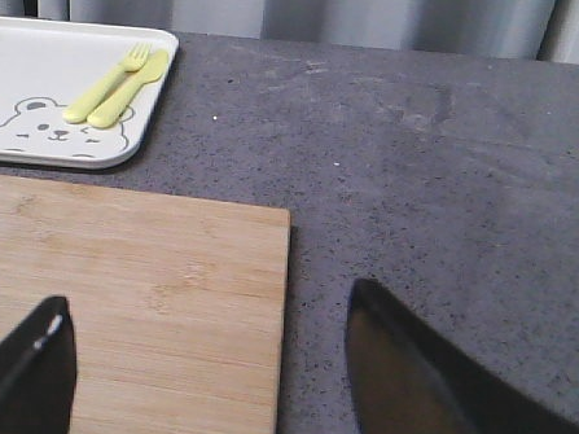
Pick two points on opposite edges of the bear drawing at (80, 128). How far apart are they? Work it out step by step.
Actual size ≈ 10.0 cm
Edge pixels: (6, 122), (123, 133)
Size in the image = √((123 - 6)² + (133 - 122)²) = 118 px
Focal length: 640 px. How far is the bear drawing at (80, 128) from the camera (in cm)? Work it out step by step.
Depth = focal length · actual size / size in the image = 640 · 10.0 / 118 = 54.2 cm
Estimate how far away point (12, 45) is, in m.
0.664
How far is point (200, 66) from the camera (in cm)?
64.6
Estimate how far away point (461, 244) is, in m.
0.426
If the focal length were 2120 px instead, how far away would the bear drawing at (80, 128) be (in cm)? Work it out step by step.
Depth = focal length · actual size / size in the image = 2120 · 10.0 / 118 = 179.7 cm
